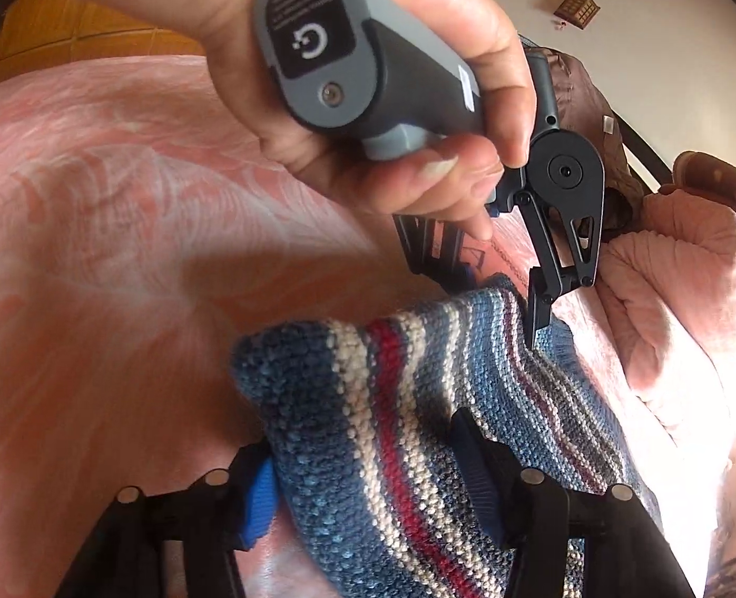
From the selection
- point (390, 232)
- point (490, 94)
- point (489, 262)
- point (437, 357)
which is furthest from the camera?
point (489, 262)

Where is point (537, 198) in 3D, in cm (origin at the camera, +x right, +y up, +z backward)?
(8.6, 5.3, -14.4)

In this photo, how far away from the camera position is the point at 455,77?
0.075 meters

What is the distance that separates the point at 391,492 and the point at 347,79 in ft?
0.391

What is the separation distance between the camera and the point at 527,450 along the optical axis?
0.423 ft

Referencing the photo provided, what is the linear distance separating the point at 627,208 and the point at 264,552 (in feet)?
2.628

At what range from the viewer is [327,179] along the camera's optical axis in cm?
9.1

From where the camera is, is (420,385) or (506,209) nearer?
(420,385)

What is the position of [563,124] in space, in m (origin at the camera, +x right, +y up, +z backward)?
(0.377, 0.354, -0.483)

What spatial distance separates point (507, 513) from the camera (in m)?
0.062

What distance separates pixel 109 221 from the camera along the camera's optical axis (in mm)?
121

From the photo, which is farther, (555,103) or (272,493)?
(555,103)

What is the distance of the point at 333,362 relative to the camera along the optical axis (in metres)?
0.096

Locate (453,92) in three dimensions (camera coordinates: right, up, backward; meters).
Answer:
(0.023, 0.058, -0.075)

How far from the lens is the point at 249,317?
134 millimetres

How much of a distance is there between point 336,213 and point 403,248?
0.053 metres

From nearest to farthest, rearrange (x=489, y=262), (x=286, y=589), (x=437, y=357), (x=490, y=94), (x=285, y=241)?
1. (x=286, y=589)
2. (x=490, y=94)
3. (x=437, y=357)
4. (x=285, y=241)
5. (x=489, y=262)

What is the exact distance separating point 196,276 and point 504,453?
0.141m

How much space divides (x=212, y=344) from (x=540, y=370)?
185mm

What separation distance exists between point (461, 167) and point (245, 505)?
0.102 meters

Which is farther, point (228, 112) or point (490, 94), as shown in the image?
point (228, 112)

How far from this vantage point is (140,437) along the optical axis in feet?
0.266

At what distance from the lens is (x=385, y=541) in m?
0.087
